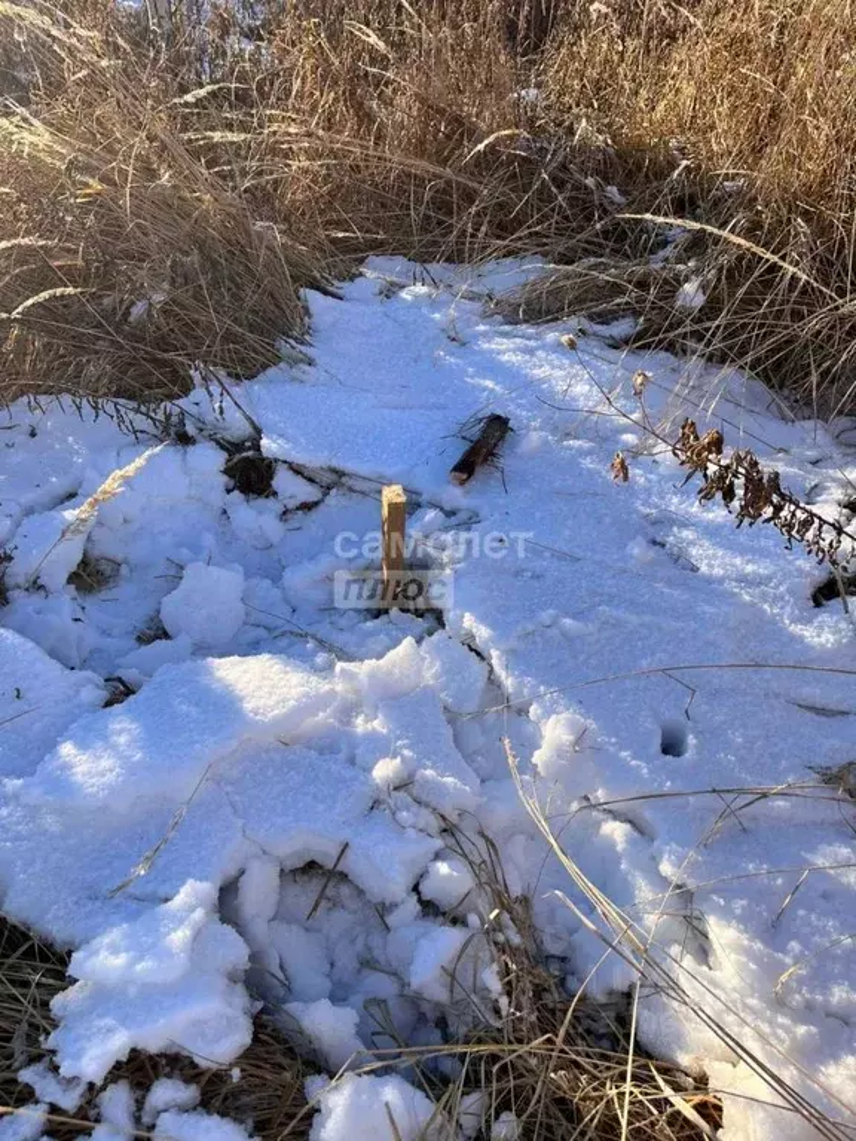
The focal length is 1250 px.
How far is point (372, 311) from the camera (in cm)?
287.7
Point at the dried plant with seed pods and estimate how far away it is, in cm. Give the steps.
Position in the image: (757, 493)
Edge pixels: (678, 439), (849, 554)
Apparent span = √((849 − 678)² + (554 − 439)²) = 206 px
Real span ≈ 31.4 cm
Distance from the camera = focal length × real span ÷ apparent span = 1250 × 31.4 ÷ 206 = 190.5 cm
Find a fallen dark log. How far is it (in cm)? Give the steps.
Position in the image: (482, 447)
Edge pixels: (455, 482), (506, 416)
Apparent span = √((506 − 455)² + (482 − 416)²) = 83 px
Real span ≈ 16.1 cm
Distance from the camera = focal length × real span ÷ apparent span = 1250 × 16.1 ÷ 83 = 242.5 cm
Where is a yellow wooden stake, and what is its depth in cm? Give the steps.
Position in the image: (393, 538)
Edge pixels: (391, 603), (394, 483)
Apparent span = √((394 − 391)² + (603 − 483)²) = 120 px
Real span ≈ 21.0 cm
Distance from the camera = focal length × real span ÷ apparent span = 1250 × 21.0 ÷ 120 = 218.8 cm
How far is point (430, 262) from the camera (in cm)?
305.1
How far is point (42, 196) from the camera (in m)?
2.784
